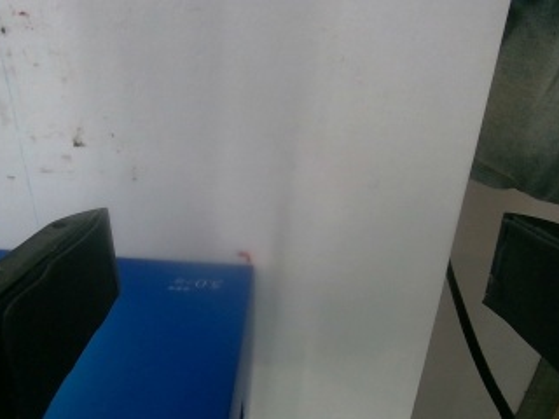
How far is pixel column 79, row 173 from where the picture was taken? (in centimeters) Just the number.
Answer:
25.2
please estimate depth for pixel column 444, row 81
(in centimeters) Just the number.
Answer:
22.9
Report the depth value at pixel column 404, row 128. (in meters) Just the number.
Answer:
0.240
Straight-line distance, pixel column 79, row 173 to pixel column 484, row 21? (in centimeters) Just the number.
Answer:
26.7
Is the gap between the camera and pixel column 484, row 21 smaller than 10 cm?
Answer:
No.
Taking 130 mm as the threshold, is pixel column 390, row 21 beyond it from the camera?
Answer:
Yes.
